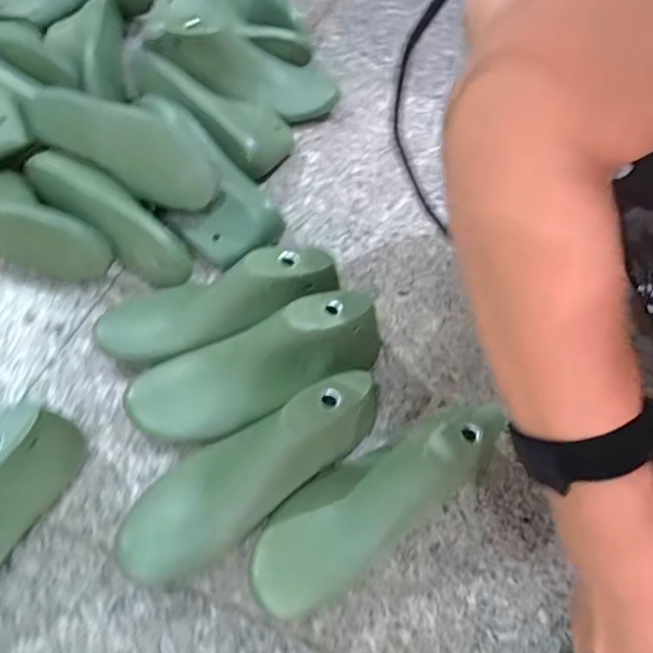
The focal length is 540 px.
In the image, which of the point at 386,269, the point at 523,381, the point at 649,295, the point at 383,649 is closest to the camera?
the point at 523,381

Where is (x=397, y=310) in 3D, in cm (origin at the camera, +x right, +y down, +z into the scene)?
(6.9, -1.6, 51.1)

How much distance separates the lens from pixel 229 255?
509 mm

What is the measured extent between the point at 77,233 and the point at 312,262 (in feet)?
0.696

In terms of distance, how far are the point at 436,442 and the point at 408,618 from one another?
130mm

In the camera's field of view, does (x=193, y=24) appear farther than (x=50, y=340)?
Yes

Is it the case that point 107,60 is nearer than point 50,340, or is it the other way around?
point 50,340

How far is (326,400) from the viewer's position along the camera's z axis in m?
0.373

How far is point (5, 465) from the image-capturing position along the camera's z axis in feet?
1.165

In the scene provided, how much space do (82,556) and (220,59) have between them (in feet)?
1.692

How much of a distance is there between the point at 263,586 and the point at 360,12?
0.767 m

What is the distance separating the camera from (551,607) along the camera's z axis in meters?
0.384

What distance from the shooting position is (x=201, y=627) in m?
0.377

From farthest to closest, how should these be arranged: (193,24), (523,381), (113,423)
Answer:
1. (193,24)
2. (113,423)
3. (523,381)

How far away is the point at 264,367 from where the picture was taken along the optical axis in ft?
1.339

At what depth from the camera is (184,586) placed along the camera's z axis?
389mm

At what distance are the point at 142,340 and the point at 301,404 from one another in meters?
0.168

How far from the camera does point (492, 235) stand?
0.205 metres

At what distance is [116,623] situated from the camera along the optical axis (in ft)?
1.233

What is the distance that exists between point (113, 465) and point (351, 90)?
519mm

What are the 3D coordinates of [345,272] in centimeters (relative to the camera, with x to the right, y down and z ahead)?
(2.0, -5.3, 52.9)

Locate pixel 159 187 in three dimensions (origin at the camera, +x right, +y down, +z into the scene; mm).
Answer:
(-153, -128, 501)

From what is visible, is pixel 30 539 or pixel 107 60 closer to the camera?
pixel 30 539
